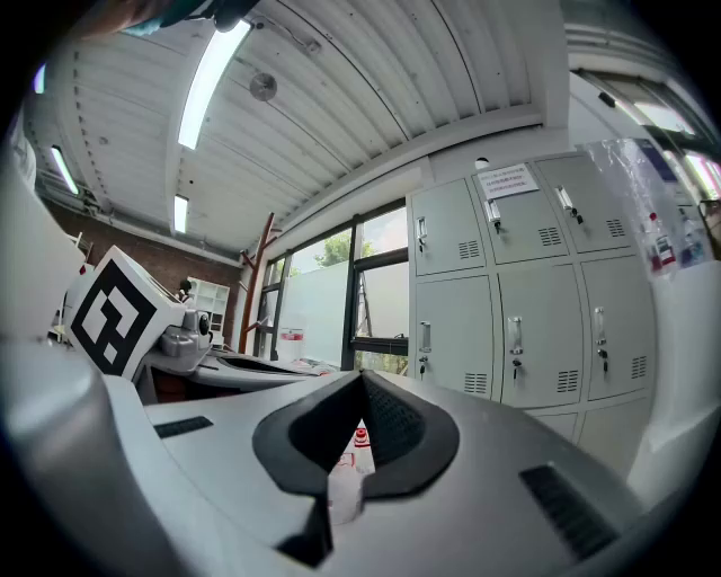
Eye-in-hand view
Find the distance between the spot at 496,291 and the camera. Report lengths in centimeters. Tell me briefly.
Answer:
It's 46 cm away.
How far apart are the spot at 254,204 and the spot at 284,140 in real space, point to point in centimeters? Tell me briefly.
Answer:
Around 127 cm.
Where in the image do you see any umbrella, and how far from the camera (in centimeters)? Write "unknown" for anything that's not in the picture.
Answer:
unknown
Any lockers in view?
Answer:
yes
